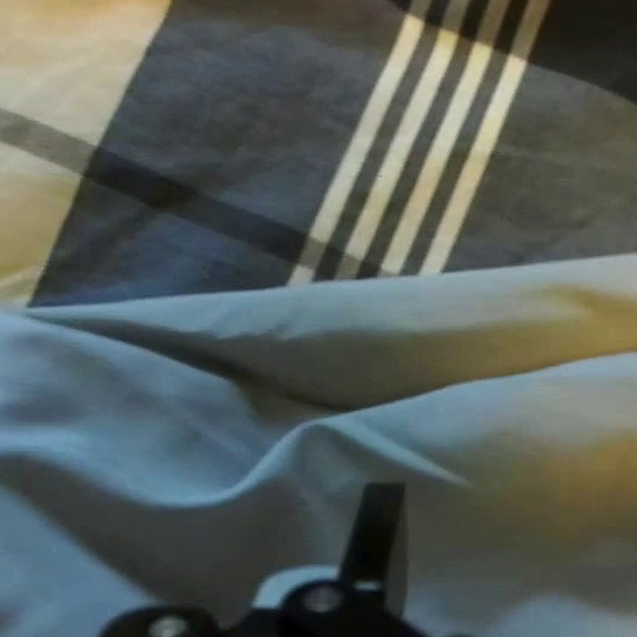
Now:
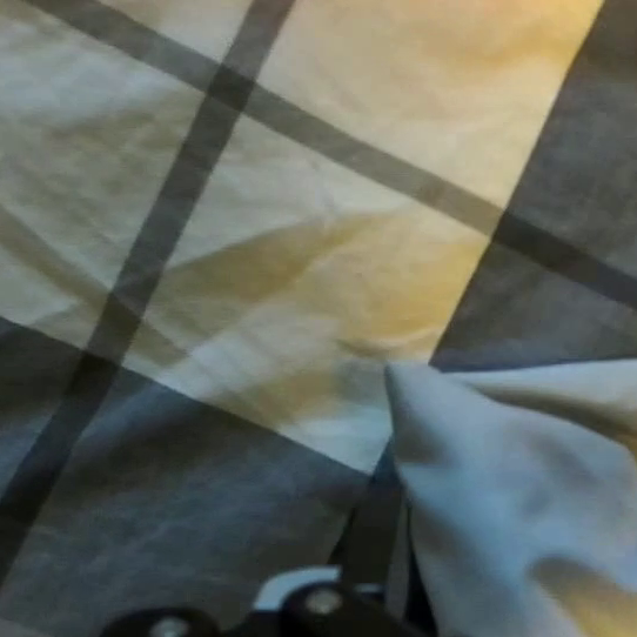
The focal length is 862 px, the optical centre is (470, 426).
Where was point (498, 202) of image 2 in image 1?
[91, 140]
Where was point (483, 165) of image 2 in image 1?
[74, 104]
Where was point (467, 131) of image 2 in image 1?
[57, 72]
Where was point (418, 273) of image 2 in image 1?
[8, 215]
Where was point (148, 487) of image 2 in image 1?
out of view
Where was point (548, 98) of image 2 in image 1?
[145, 37]
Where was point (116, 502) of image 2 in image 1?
out of view
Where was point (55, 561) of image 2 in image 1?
out of view
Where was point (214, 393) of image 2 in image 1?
out of view
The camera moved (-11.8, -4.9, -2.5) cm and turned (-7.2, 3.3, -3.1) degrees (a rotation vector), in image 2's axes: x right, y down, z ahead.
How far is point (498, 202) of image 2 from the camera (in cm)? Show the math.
In image 1: (91, 140)
Lens distortion: small
With the camera's turn undone = (91, 140) rotated by (7.2, -3.3, 3.1) degrees = (28, -20)
Shift in x = 28 − 498 = -470 px
Pixels from centre = 28 − 470 = -442 px
Depth = (focal length × move right − pixels from centre × move ahead) / shift = (862 × (-11.8) − (-442) × (-2.5)) / (-470) = (-10171.6 − 1105) / (-470) = -11276.6 / (-470) = 24.0 cm
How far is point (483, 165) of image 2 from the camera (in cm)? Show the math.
In image 1: (74, 104)
Lens distortion: small
With the camera's turn undone = (74, 104) rotated by (7.2, -3.3, 3.1) degrees = (9, -63)
Shift in x = 9 − 483 = -474 px
Pixels from centre = 9 − 470 = -461 px
Depth = (focal length × move right − pixels from centre × move ahead) / shift = (862 × (-11.8) − (-461) × (-2.5)) / (-474) = (-10171.6 − 1152.5) / (-474) = -11324.1 / (-474) = 23.9 cm
